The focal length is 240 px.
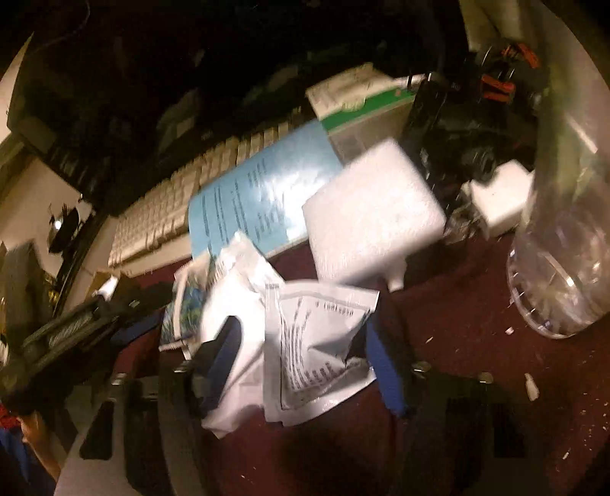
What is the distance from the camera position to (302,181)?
0.18m

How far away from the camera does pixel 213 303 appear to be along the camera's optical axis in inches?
6.59

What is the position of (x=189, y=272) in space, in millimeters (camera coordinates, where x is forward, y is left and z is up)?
(192, 101, -14)

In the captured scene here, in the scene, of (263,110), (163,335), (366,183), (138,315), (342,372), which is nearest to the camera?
(342,372)

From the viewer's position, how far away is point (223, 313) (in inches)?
6.12

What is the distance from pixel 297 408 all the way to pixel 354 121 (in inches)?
6.77

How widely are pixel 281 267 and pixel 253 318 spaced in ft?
0.15

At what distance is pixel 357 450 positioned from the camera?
84mm

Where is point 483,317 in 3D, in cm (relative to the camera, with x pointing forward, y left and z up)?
(9.1, -9.3, -3.1)

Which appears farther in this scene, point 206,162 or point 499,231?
point 206,162

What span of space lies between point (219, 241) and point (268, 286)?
0.298 feet

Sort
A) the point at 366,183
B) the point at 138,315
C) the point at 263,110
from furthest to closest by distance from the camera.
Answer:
the point at 263,110 → the point at 138,315 → the point at 366,183

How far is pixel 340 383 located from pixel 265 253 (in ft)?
0.37

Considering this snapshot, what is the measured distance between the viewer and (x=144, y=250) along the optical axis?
0.953 ft

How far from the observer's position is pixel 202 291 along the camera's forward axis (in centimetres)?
17.9

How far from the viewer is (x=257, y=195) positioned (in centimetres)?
20.0

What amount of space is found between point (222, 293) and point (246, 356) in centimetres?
5.5

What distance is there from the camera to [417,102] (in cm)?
10.4

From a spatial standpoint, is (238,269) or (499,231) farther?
(238,269)

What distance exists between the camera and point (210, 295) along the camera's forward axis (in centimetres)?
17.7

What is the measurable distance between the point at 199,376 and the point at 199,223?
190 millimetres

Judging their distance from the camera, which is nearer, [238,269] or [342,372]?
[342,372]

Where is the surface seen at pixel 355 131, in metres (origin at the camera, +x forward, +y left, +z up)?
(0.135, -0.035, 0.082)
